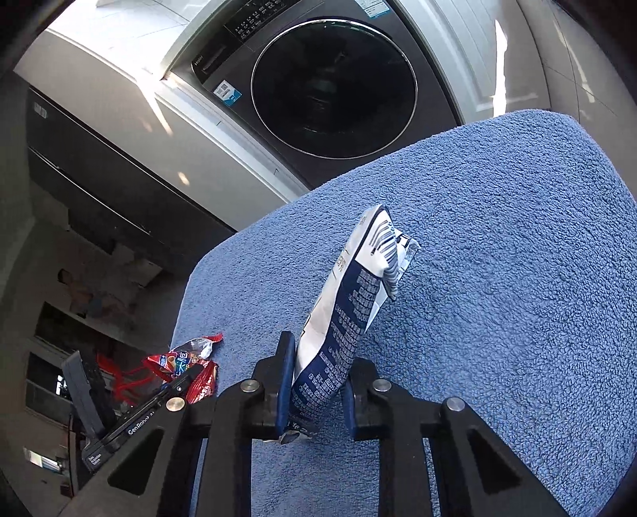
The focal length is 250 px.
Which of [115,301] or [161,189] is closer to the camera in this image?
[161,189]

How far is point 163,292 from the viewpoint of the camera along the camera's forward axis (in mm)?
2315

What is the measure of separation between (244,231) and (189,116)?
0.60 m

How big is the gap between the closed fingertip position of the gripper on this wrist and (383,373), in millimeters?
45

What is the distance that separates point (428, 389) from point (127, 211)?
60.66 inches

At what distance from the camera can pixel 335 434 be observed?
0.432ft

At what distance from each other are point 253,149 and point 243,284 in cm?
69.1

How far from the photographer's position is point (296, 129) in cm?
67.6

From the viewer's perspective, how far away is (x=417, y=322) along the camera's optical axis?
13.4 centimetres

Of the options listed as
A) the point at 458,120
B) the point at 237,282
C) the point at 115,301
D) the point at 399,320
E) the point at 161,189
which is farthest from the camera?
the point at 115,301

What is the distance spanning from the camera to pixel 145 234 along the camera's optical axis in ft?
4.11

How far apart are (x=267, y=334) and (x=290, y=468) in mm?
120

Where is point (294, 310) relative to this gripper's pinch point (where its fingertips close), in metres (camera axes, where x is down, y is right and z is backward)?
(-0.008, -0.018, -0.076)

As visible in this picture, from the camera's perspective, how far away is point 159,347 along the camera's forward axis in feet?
6.25

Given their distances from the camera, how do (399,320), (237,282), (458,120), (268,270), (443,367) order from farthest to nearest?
1. (458,120)
2. (237,282)
3. (268,270)
4. (399,320)
5. (443,367)

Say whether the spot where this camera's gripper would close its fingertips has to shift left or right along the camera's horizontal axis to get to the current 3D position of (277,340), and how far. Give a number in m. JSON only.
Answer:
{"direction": "left", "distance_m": 0.032}

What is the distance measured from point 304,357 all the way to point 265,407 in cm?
3.0

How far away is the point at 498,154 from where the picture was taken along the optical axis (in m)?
0.13

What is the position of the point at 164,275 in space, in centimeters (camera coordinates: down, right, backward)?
(-1.9, -175.5, -248.5)

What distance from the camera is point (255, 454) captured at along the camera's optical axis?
159mm

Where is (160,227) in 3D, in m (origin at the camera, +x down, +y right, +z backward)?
(-0.285, -0.881, -1.182)

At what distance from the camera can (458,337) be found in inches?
4.48

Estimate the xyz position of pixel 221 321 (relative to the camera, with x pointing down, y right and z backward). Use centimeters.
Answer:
(5.4, -11.0, -27.6)

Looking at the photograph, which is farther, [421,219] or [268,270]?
[268,270]

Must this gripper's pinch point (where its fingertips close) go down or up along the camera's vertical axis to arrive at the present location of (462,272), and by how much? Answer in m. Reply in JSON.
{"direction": "up", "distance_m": 0.039}

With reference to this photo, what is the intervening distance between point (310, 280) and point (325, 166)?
0.71 meters

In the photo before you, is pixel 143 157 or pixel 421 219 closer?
pixel 421 219
